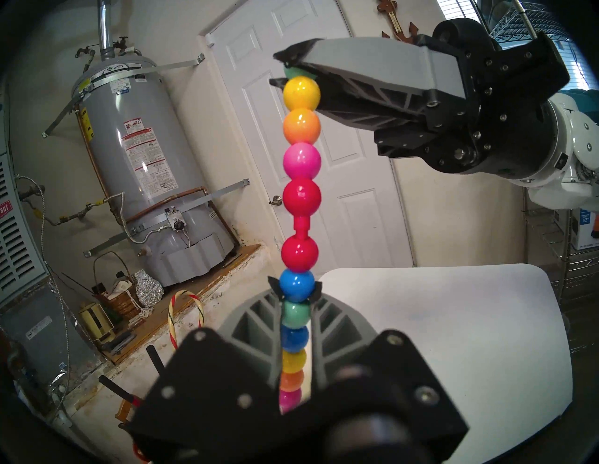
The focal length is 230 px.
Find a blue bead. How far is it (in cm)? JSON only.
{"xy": [296, 286], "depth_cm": 12.0}
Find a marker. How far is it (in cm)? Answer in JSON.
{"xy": [302, 195], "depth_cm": 11.4}
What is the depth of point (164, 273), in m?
1.317
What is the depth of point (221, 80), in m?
1.326
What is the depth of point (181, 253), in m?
1.258
